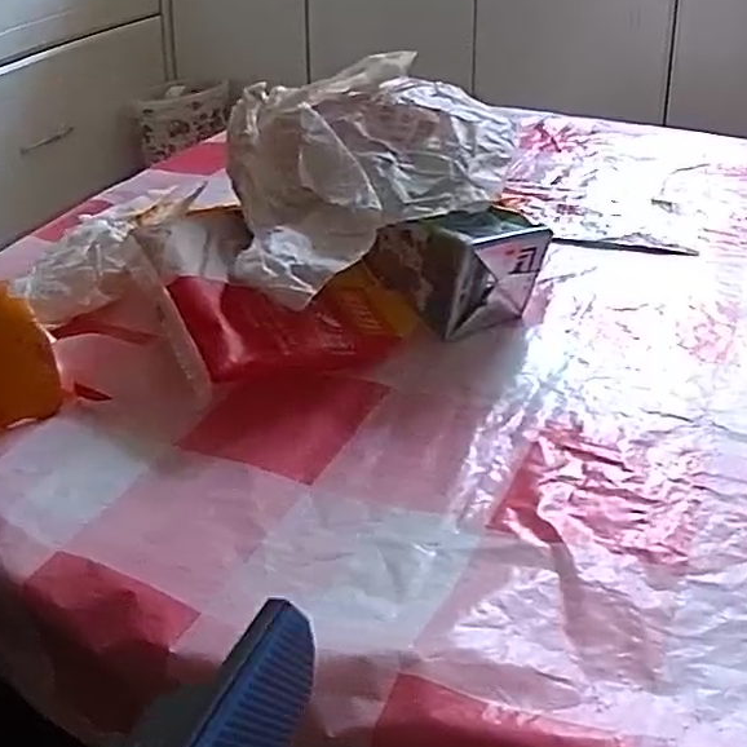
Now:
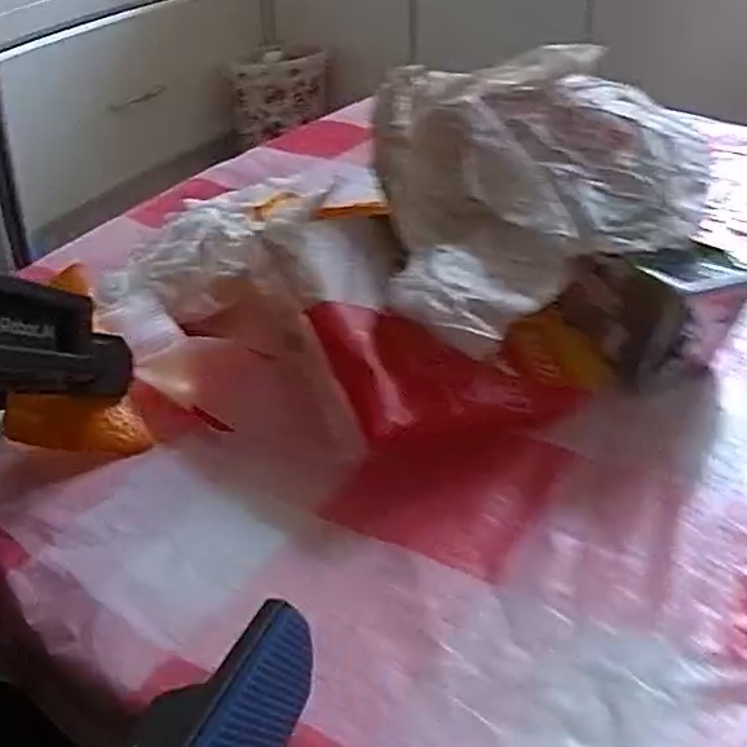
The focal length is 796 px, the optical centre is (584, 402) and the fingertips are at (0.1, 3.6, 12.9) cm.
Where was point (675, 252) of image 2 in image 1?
[471, 215]
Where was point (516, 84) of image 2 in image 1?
[345, 91]
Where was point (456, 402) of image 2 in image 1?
[287, 348]
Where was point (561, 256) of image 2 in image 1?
[373, 226]
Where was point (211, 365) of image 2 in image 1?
[102, 351]
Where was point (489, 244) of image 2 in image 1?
[316, 223]
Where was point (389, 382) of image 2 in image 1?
[232, 335]
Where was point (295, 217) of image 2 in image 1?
[166, 218]
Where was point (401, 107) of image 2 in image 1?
[250, 119]
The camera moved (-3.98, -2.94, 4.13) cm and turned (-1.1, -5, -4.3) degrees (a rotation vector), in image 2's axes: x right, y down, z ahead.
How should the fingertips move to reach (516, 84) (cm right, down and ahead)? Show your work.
Match in image 1: (345, 91)
Lens distortion: too large to triangulate
Depth by eye ≈ 27.4 cm
Right of the camera ≈ -2.5 cm
Down from the camera ≈ -11.6 cm
From the fingertips = (right, down, depth) − fingertips = (-2.5, -11.6, 27.4) − (0.1, 3.6, 12.9) = (-2.6, -15.2, 14.5) cm
Between the fingers? no
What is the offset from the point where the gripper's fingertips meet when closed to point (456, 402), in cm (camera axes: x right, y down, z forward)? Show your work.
Match in image 1: (287, 348)
Lens distortion: too large to triangulate
Depth by eye ≈ 21.6 cm
Right of the camera = (x − centre x) × depth / focal length = (456 − 584) × 21.6 / 796 = -3.5 cm
Down from the camera = (y − centre y) × depth / focal length = (402 − 402) × 21.6 / 796 = 0.0 cm
From the fingertips = (right, down, depth) − fingertips = (-3.5, 0.0, 21.6) − (0.1, 3.6, 12.9) = (-3.6, -3.6, 8.7) cm
Between the fingers? no
